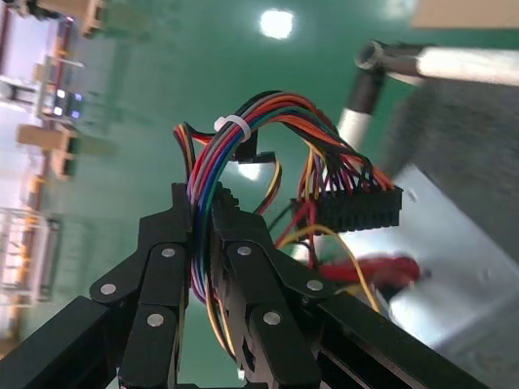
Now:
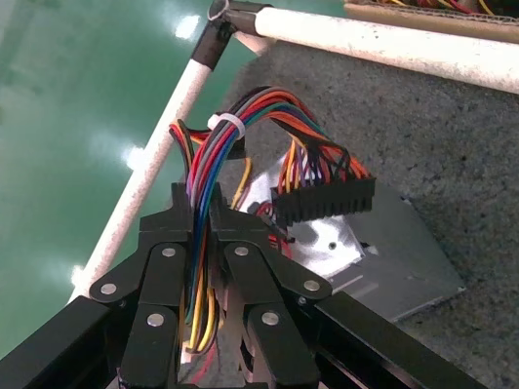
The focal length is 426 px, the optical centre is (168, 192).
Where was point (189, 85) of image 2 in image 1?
[349, 133]
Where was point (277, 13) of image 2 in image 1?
[441, 52]
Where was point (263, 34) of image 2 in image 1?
[426, 75]
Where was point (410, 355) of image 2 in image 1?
on the gripper
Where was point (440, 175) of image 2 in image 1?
out of view
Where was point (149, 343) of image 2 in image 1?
on the gripper
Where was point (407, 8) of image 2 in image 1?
out of view
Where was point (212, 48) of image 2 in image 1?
[368, 95]
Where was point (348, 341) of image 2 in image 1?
on the gripper
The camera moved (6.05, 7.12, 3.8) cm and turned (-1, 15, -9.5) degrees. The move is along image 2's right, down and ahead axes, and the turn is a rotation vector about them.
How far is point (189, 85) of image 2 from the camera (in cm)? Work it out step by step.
Match in image 1: (349, 133)
Lens distortion: small
With the camera's turn undone = (349, 133) rotated by (1, -15, 9.5) degrees = (236, 150)
Shift in y = 150 − 85 = 65 px
Pixels from centre = 150 − 192 = -42 px
Depth = (focal length × move down − pixels from centre × move ahead) / shift = (426 × 7.12 − (-42) × 3.8) / 65 = (3033.12 − (-159.6)) / 65 = 3192.72 / 65 = 49.1 cm
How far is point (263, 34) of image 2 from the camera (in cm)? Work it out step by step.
Match in image 1: (426, 75)
Lens distortion: small
With the camera's turn undone = (426, 75) rotated by (1, -15, 9.5) degrees = (307, 112)
Shift in y = 112 − 34 = 78 px
Pixels from centre = 112 − 192 = -80 px
Depth = (focal length × move down − pixels from centre × move ahead) / shift = (426 × 7.12 − (-80) × 3.8) / 78 = (3033.12 − (-304)) / 78 = 3337.12 / 78 = 42.8 cm
